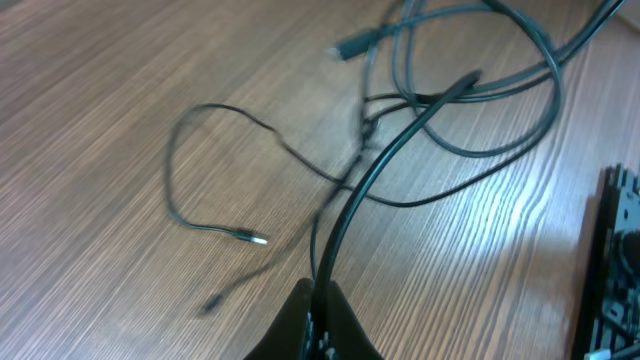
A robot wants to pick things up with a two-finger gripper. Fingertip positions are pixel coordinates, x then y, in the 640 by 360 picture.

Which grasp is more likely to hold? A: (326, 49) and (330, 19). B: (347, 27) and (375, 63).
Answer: B

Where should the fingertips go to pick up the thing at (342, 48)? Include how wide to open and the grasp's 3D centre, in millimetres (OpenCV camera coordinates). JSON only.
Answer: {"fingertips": [[330, 55], [376, 39]], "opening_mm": 80, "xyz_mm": [46, -183, 440]}

